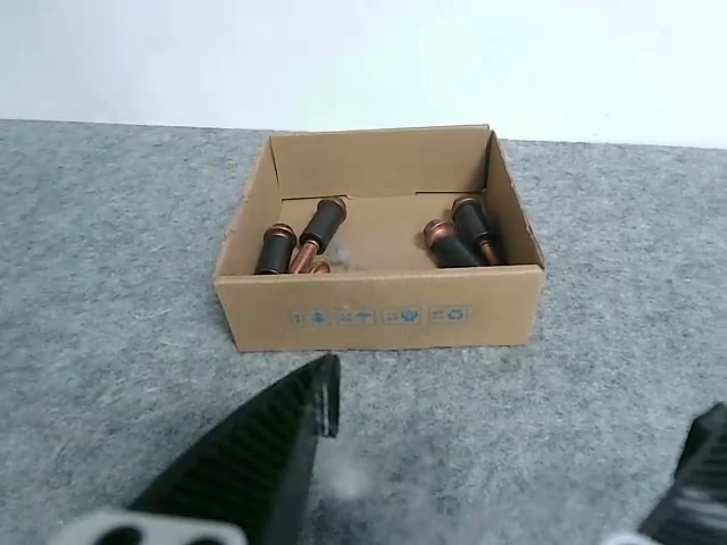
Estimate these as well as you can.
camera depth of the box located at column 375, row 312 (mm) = 248
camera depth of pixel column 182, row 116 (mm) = 484
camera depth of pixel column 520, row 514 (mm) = 200
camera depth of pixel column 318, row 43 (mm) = 420
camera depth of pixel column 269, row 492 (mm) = 85
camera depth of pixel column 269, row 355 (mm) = 266
